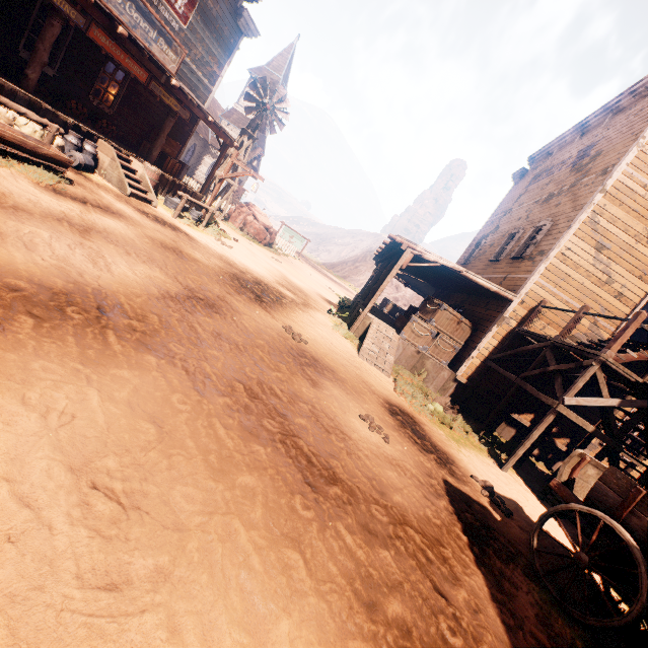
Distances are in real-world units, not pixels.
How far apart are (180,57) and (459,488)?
13.9 m

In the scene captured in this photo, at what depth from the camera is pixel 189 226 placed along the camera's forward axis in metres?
11.5

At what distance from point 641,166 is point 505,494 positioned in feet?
35.1

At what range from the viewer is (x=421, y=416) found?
7484 millimetres

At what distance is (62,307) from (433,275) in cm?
1382

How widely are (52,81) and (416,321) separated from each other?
43.9 ft

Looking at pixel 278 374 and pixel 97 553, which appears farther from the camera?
pixel 278 374

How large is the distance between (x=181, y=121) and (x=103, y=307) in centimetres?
1390

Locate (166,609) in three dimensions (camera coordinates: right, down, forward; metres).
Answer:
(-0.74, 1.35, 1.53)

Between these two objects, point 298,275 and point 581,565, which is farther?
point 298,275

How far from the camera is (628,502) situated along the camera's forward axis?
3716 millimetres

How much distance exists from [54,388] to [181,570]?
150cm

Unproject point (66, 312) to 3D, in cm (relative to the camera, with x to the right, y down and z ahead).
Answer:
(-245, -11, 308)

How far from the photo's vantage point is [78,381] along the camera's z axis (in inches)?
95.8

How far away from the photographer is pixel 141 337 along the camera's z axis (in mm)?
3475

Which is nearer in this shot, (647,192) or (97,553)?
(97,553)

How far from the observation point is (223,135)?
44.4 feet

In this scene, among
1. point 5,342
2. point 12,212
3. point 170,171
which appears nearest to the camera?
point 5,342

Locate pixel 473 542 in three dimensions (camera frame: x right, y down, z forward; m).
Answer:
(1.75, 2.57, 3.83)

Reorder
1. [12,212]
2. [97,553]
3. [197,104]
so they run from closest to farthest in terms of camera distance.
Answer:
[97,553] → [12,212] → [197,104]

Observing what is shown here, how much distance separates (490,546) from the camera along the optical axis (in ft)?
13.1

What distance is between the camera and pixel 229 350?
4.49 metres

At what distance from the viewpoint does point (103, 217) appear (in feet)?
21.0
